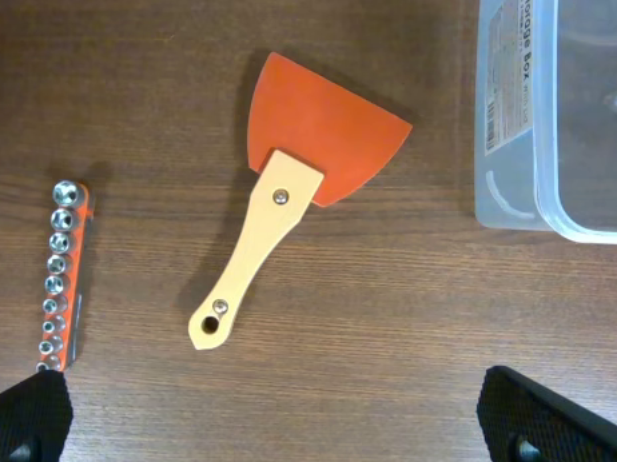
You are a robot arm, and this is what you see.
### What's the range from the camera to the sticker?
Options: 25.6 inches | 14.7 inches | 8.5 inches
8.5 inches

### how much to move the arm left or right and up or down so it lines up with the sticker
Options: left: 4.5 inches, up: 1.5 inches | left: 4.5 inches, down: 1.5 inches | right: 4.5 inches, down: 1.5 inches | right: 4.5 inches, up: 1.5 inches
right: 4.5 inches, up: 1.5 inches

### Please report the distance between the fingertips and the wooden handle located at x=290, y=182.
Options: 14.6 inches | 3.4 inches | 1.6 inches | 7.1 inches
7.1 inches

### Operator question: is the orange scraper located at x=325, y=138 on the right of the gripper?
Options: Yes | No
Yes

### What forward advance puts the fingertips level with the orange scraper?
Options: 7.6 inches | 5.1 inches
7.6 inches

